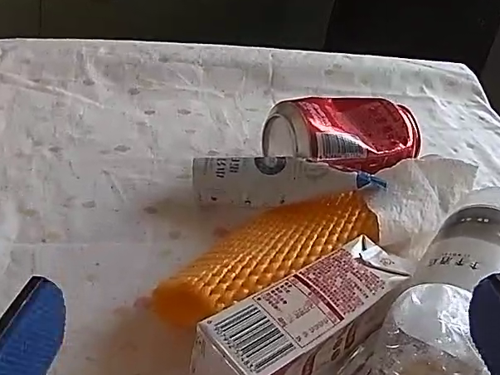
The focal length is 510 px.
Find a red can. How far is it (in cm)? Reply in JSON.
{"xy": [346, 132], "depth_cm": 35.0}
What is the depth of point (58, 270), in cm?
27.0
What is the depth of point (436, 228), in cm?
32.2
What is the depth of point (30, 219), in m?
0.30
